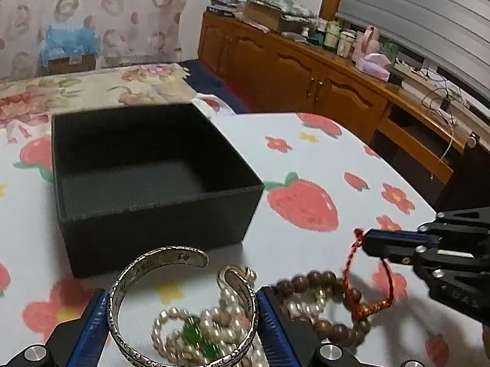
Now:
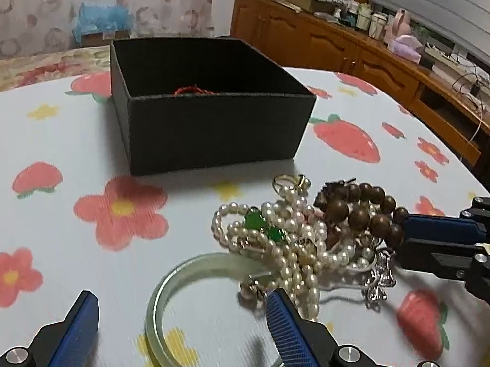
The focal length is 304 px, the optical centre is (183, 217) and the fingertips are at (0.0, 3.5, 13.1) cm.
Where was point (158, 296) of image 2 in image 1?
out of view
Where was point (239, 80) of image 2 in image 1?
[191, 153]
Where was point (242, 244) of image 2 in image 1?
[179, 358]
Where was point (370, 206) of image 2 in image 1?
[319, 292]
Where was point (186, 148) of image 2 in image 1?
[126, 252]
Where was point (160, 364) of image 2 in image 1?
out of view
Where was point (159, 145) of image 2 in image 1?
[99, 248]
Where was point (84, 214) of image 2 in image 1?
[32, 323]
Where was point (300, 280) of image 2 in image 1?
out of view
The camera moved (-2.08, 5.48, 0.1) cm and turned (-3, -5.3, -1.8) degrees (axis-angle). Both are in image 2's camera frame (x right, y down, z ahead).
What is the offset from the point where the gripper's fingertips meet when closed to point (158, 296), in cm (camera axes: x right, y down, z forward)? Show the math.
In image 1: out of view, so can't triangulate
Depth ≈ 13.9 cm
Right of the camera = (x − centre x) × depth / focal length = (158 − 183) × 13.9 / 304 = -1.1 cm
Down from the camera = (y − centre y) × depth / focal length = (296 − 217) × 13.9 / 304 = 3.6 cm
From the fingertips = (right, down, depth) − fingertips = (-1.1, 3.6, 13.9) − (0.0, 3.5, 13.1) = (-1.1, 0.1, 0.8) cm
Between the fingers? maybe
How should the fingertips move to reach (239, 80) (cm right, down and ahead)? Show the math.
In image 1: (191, 153)
Lens distortion: too large to triangulate
Depth ≈ 27.4 cm
Right of the camera ≈ 5.5 cm
Down from the camera ≈ -13.5 cm
From the fingertips = (right, down, depth) − fingertips = (5.5, -13.5, 27.4) − (0.0, 3.5, 13.1) = (5.5, -17.0, 14.3) cm
Between the fingers? no
